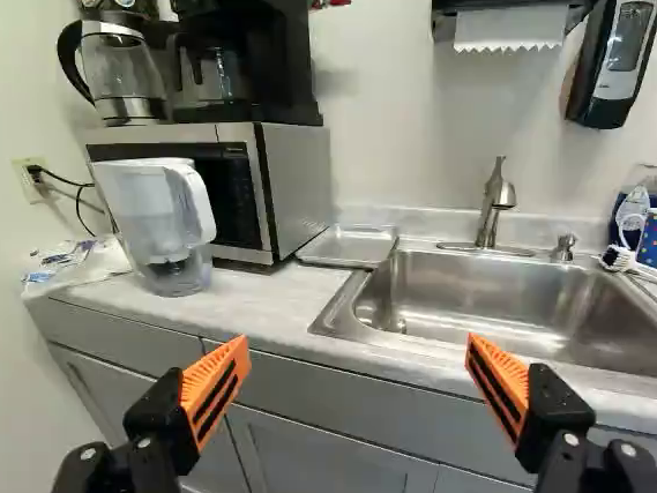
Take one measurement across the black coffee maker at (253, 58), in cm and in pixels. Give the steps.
Actual span ≈ 30.7 cm
Endpoints: (170, 58), (310, 58)
Apparent span = 310 − 170 = 140 px
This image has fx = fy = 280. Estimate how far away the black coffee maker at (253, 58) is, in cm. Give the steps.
Depth = focal length × actual span ÷ apparent span = 280 × 30.7 ÷ 140 = 61.4 cm
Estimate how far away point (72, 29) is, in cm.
57.0
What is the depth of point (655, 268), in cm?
60.7
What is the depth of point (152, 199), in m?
0.47
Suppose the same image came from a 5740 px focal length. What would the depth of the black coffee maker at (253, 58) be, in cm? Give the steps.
Depth = focal length × actual span ÷ apparent span = 5740 × 30.7 ÷ 140 = 1258.7 cm
